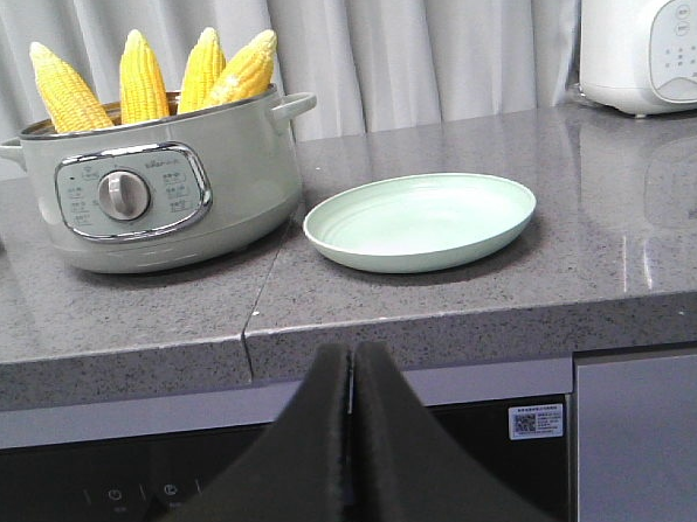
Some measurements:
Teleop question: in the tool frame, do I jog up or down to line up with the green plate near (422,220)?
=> Down.
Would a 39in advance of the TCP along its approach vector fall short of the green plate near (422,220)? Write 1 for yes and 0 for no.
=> 0
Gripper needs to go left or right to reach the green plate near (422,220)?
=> Right.
